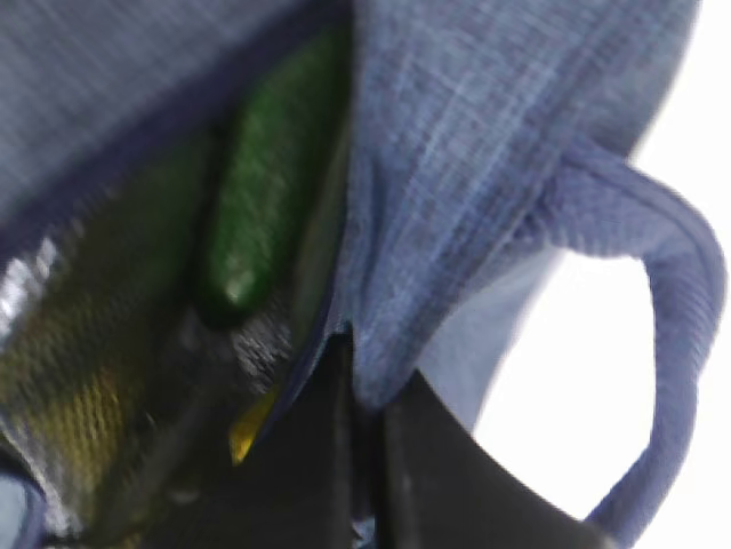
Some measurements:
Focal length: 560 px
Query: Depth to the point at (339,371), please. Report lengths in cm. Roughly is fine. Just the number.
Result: 10
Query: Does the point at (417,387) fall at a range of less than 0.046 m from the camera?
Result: Nope.
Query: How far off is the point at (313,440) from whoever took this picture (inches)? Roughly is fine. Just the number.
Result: 3
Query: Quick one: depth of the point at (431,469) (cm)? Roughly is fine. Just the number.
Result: 7
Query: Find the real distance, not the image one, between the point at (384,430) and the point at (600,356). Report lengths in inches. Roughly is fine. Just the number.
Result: 8
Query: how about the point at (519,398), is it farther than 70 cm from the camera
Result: Nope.
